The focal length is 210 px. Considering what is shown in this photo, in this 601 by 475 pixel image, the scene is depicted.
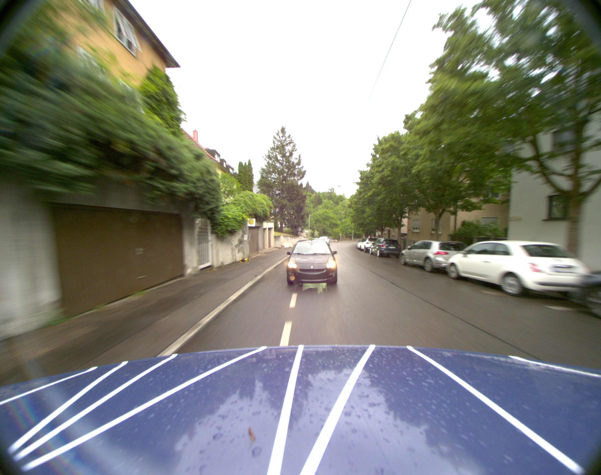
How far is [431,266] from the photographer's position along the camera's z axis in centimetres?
915

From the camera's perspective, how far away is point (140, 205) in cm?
537

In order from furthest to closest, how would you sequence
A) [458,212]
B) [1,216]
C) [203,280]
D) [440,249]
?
1. [458,212]
2. [440,249]
3. [203,280]
4. [1,216]

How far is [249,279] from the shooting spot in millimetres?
8423

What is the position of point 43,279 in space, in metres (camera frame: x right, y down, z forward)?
(-4.21, 0.64, 3.44)

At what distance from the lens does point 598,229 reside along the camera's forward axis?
27.6 ft

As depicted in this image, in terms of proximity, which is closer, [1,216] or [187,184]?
[1,216]

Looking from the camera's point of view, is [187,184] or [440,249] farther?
[440,249]

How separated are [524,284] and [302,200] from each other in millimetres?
37102

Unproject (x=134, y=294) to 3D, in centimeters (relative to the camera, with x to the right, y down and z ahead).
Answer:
(-418, 136, 527)

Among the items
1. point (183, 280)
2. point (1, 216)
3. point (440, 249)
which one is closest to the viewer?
point (1, 216)

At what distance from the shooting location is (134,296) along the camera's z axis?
17.2 ft

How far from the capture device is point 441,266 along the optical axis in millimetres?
8711

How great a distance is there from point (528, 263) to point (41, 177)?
9.54m

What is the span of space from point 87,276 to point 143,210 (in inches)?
64.9

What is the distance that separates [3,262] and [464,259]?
10.9 metres

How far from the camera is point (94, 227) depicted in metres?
4.30

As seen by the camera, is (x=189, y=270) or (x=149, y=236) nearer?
(x=149, y=236)

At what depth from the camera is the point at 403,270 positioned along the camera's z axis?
10591mm

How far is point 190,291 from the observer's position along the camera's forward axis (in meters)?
6.21

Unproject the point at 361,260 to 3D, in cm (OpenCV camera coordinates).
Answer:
(435, 146, 1525)

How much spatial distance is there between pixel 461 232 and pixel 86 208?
2012 centimetres

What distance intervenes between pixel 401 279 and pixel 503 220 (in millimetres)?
16420
